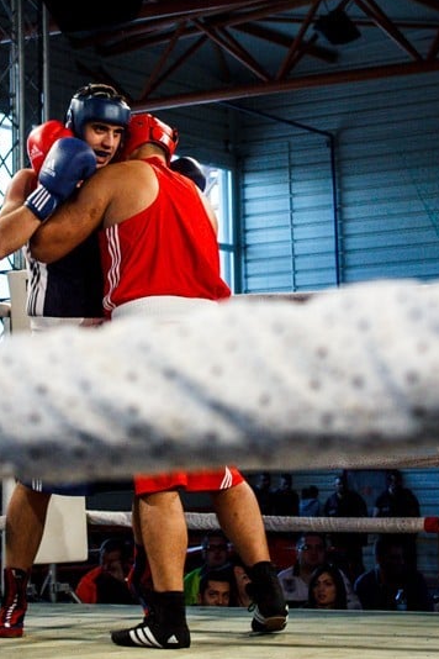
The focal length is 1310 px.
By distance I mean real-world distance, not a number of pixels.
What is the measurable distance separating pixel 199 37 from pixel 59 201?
12004mm

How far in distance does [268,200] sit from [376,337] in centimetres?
1583

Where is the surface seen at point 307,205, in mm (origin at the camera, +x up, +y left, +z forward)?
(1502, -1069, 15900)

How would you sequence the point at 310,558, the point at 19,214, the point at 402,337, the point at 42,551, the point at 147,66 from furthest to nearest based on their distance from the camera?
the point at 147,66 → the point at 310,558 → the point at 42,551 → the point at 19,214 → the point at 402,337

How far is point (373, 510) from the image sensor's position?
42.9 feet

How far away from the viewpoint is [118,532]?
10.9 m

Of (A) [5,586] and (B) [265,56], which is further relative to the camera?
(B) [265,56]

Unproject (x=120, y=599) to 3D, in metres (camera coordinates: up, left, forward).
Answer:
(-1.08, 0.40, 5.35)

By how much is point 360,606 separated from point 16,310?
2.91 meters

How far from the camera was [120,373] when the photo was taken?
50 cm

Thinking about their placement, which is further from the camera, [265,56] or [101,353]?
[265,56]

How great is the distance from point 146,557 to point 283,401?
2.71 m

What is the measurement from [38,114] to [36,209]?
4.79m

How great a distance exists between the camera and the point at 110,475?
0.54 m

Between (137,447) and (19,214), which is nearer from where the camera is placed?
(137,447)

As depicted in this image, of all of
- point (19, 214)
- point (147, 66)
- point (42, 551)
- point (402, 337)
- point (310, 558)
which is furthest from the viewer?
point (147, 66)

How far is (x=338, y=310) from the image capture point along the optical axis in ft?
1.55

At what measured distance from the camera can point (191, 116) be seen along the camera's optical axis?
51.4 ft

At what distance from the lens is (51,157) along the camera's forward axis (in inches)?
108

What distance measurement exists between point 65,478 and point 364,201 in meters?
15.2

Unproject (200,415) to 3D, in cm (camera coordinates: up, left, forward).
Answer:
(-3, 1, 49)

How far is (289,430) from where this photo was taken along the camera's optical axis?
476 mm

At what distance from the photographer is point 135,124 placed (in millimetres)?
3179
